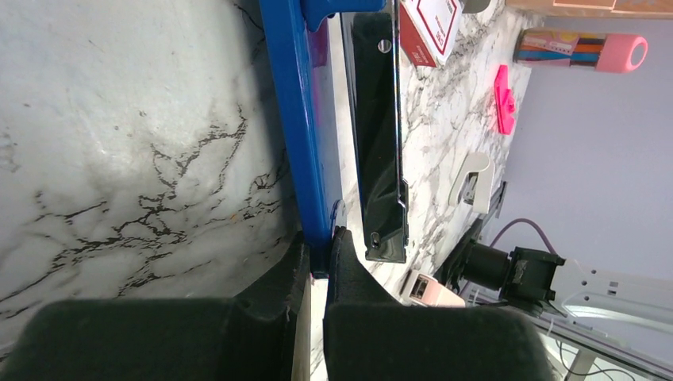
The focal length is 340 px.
The spot at pixel (540,151) or the spot at pixel (171,92), which one's closer?

the spot at pixel (171,92)

The spot at pixel (105,293) or the spot at pixel (563,82), which one's closer?

the spot at pixel (105,293)

The spot at pixel (59,16) or the spot at pixel (525,163), which one's closer?

the spot at pixel (59,16)

